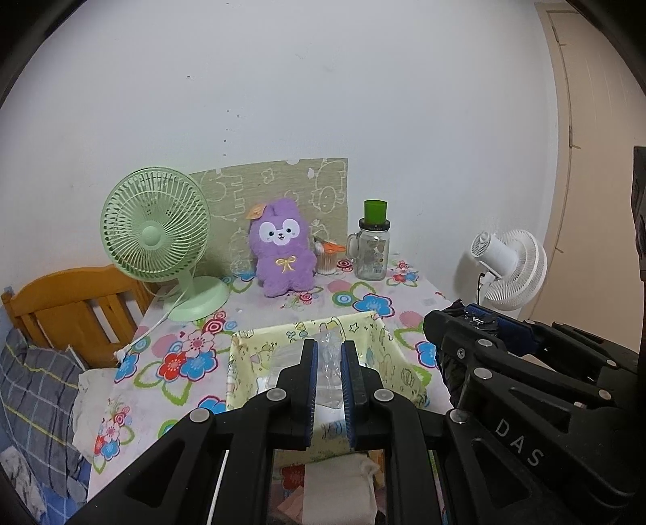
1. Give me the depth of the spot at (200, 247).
around 41.2 centimeters
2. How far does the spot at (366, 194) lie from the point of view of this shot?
around 62.9 centimeters
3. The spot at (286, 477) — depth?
around 21.8 centimeters
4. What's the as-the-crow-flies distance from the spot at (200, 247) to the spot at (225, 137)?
around 27.8 centimeters
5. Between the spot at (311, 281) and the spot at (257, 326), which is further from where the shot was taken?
the spot at (311, 281)
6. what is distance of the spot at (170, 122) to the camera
around 40.7 centimeters
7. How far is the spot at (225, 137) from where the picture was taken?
around 47.3 centimeters
